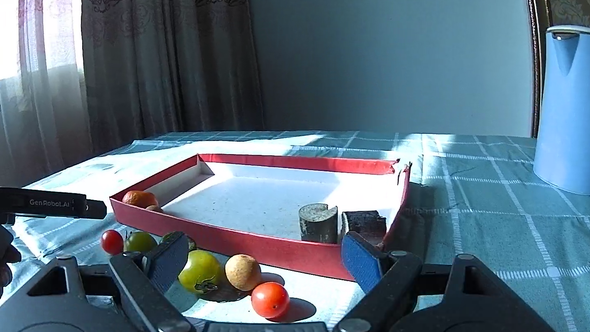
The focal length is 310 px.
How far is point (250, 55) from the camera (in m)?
1.454
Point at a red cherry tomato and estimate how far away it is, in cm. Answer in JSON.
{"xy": [269, 298], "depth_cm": 18.8}
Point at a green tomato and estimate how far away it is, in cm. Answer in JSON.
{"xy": [201, 274], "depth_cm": 21.4}
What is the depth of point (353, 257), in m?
0.112
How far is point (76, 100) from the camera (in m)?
0.938
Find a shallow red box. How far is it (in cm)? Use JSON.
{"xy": [223, 200], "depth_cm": 38.8}
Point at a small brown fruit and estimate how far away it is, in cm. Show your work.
Location: (242, 268)
Edges: (230, 283), (256, 260)
Size in the image = sqrt((256 - 230)**2 + (283 - 260)**2) = 35 px
True size ~ 2.6 cm
Depth = focal length * true size / size in the image = 310 * 2.6 / 35 = 23.0 cm
